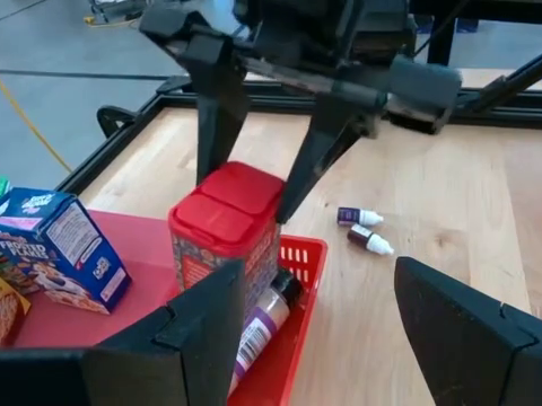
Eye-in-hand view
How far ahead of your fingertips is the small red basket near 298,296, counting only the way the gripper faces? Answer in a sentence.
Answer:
Measured along the approach axis, the fingertips are short of the small red basket near 298,296 by 16.9cm.
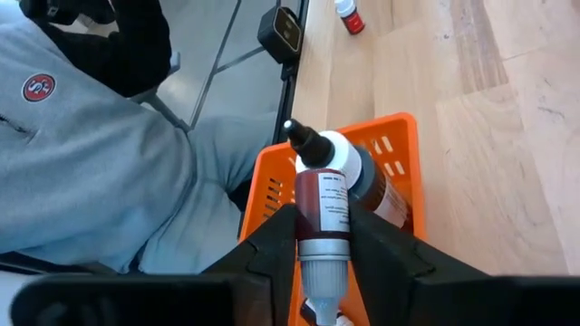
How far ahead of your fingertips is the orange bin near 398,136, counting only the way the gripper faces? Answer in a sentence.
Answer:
Measured along the approach axis, the fingertips are short of the orange bin near 398,136 by 7.2cm.
